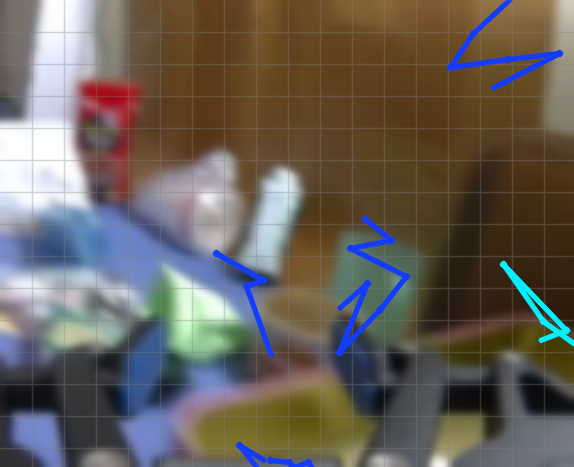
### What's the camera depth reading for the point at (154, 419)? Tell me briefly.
Depth: 26.7cm.

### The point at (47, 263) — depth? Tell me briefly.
Maybe 45.1cm.

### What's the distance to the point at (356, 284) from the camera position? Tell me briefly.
About 41.1cm.

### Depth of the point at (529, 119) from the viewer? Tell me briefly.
Around 39.2cm.

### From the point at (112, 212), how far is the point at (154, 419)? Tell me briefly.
Around 47.6cm, point to point.

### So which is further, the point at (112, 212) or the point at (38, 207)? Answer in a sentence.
The point at (112, 212) is further away.

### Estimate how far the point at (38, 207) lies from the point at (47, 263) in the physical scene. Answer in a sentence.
It comes to 8.2cm.

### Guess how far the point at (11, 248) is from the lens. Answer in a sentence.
That's 46.3cm.

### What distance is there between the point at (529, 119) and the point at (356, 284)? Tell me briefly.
About 22.1cm apart.

